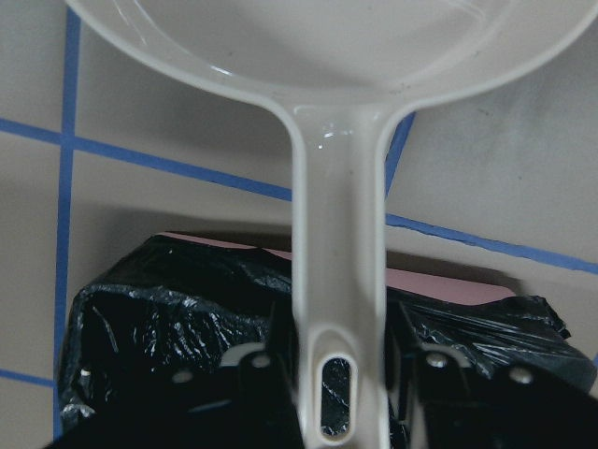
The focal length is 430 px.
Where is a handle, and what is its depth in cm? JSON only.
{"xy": [339, 144], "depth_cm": 14.1}
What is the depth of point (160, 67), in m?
0.145
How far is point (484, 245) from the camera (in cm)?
33.6
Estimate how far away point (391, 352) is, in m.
0.126
